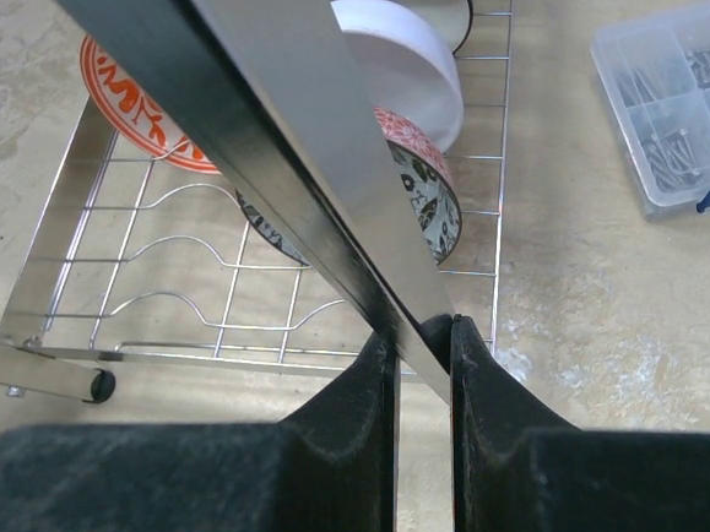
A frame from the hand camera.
Query: what depth is pixel [146, 147] at
Answer in centimetres. Tell me briefly.
Result: In this image, the depth of pixel [146, 147] is roughly 38.0 centimeters.
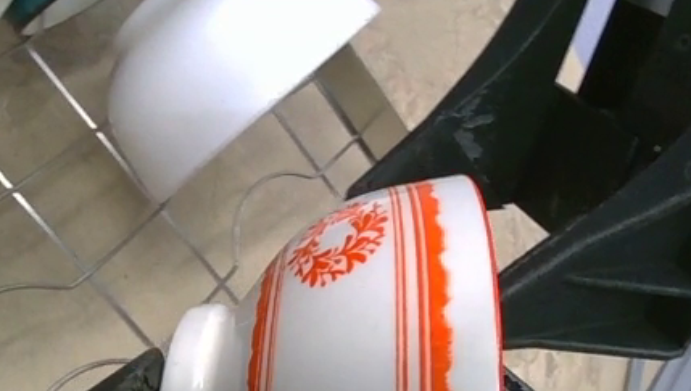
Query: what depth is pixel [145, 358] at
Answer in centimetres. Tell me briefly.
Result: In this image, the depth of pixel [145, 358] is roughly 13.6 centimeters.
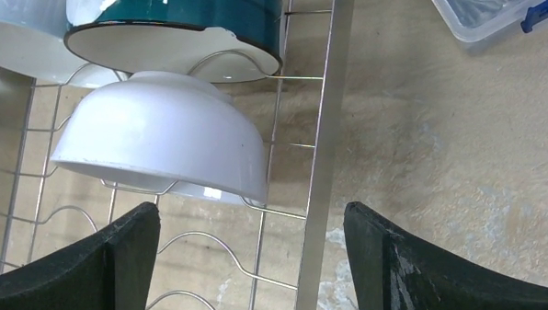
Query: what depth is pixel [423, 28] at
Answer in centimetres. Tell me briefly.
Result: In this image, the depth of pixel [423, 28] is roughly 25.1 centimeters.
